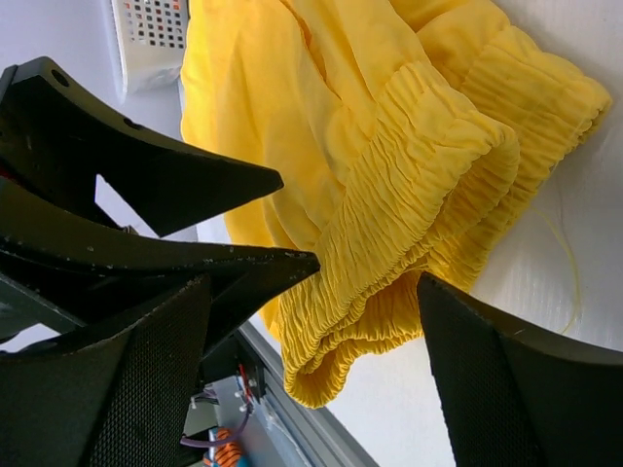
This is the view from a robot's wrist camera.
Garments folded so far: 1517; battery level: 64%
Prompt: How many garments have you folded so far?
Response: I have folded 1517 garments so far.

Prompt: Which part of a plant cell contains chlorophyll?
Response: The chloroplasts

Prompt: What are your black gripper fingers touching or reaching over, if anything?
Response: One of my black fingers appears to be touching the gathered part of a yellow cloth item.

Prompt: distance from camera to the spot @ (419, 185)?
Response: 130 millimetres.

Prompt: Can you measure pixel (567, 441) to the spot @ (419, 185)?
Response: 85 millimetres.

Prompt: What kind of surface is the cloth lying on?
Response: A plain, pale, flat surface

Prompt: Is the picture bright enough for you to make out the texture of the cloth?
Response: Yes, the light is bright enough to show the ribbed, gathered texture clearly.

